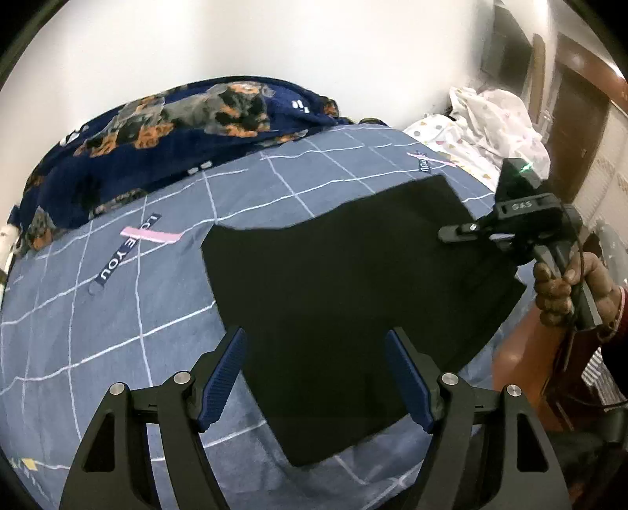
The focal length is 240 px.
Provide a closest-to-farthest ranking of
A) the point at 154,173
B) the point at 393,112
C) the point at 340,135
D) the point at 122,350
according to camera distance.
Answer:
1. the point at 122,350
2. the point at 154,173
3. the point at 340,135
4. the point at 393,112

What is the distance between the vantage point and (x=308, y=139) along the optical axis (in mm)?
515

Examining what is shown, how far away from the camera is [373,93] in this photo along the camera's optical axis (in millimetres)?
672

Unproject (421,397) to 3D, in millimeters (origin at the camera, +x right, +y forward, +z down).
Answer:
(36, 68, 45)

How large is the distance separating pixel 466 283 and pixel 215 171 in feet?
1.408

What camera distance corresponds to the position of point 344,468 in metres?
0.135

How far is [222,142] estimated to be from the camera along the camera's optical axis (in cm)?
38.8

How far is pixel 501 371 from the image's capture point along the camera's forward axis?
193 mm

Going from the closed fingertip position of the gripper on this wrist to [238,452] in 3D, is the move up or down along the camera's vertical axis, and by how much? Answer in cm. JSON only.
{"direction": "down", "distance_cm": 11.2}

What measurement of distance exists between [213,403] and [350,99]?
84.9cm

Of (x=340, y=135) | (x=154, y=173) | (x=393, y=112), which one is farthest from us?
(x=393, y=112)

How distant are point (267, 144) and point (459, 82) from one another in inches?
44.10

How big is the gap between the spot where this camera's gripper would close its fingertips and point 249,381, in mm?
86

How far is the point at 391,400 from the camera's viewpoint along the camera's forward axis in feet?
0.508

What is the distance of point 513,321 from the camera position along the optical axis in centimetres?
23.7

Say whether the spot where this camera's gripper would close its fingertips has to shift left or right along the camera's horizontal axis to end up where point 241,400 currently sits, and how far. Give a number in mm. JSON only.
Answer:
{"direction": "left", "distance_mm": 61}

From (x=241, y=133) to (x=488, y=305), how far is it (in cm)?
47.9

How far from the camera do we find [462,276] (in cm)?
20.6

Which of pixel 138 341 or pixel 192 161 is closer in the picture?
pixel 138 341

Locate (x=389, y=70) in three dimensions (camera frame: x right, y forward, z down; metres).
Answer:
(0.269, 0.622, -0.699)

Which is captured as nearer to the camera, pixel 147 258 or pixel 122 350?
pixel 122 350

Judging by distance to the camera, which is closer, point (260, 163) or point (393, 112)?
point (260, 163)

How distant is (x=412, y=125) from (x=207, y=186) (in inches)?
34.42

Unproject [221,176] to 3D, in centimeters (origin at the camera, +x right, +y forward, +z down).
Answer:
(-16.5, 38.3, -15.7)

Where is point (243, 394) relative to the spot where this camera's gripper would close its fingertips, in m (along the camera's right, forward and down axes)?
(-0.059, 0.043, 0.072)

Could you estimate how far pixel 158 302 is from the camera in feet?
0.735

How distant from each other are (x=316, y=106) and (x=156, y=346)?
0.670m
